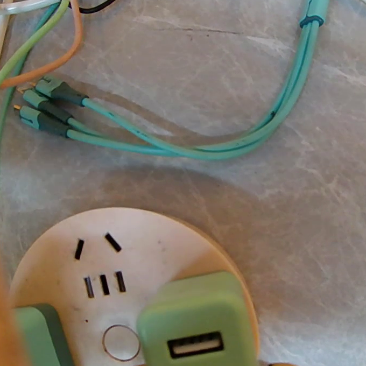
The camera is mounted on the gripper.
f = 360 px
Weighing the spot at pixel (228,283) against the round cream socket @ (93,270) for camera distance, the nearer is the spot at pixel (228,283).
When the light green USB plug @ (200,330) and the spot at pixel (105,332) are compared by camera distance, the farther is the spot at pixel (105,332).
Between the spot at pixel (244,274) and the spot at pixel (36,317), the greater distance from the camera belongs to the spot at pixel (244,274).
The spot at pixel (231,21) is at a depth of 6.4 inches.
Behind the spot at pixel (174,359), at a greater camera distance, sits the spot at pixel (256,3), by 3.5 inches.
